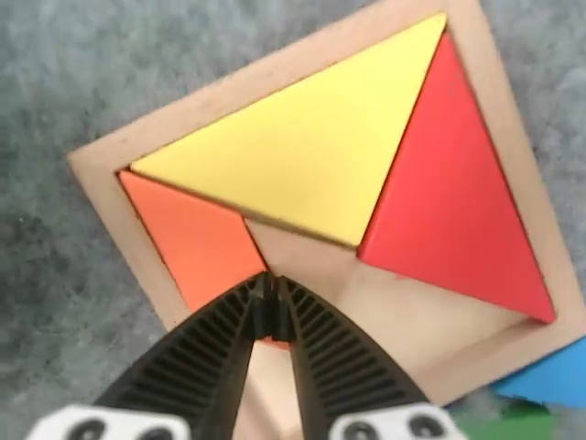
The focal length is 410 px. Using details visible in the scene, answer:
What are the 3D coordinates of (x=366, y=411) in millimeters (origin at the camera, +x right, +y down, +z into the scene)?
(14, 36, 77)

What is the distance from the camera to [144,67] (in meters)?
0.121

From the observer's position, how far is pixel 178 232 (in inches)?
4.78

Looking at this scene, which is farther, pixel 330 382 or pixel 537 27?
pixel 537 27

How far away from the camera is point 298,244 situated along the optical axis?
129 mm

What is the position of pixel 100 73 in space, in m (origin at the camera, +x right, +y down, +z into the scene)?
(-0.054, -0.041, 0.120)

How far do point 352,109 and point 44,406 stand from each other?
0.133m

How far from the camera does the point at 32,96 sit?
12.0 cm

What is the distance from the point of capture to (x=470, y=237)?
5.03 inches

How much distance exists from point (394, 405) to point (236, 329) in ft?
0.133

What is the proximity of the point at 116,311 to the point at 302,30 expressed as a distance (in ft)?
0.336

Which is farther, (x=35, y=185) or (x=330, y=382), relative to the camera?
(x=35, y=185)

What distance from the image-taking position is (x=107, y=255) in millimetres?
128

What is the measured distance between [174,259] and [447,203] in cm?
8.3

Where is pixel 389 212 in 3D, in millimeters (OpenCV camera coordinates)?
(30, -1, 125)

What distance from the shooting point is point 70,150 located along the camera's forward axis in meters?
0.122

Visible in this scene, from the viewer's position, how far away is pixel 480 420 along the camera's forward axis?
144 millimetres

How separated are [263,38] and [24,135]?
75 mm

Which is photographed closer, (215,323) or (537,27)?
(215,323)

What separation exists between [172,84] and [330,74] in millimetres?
46

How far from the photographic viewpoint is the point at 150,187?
11.8 centimetres
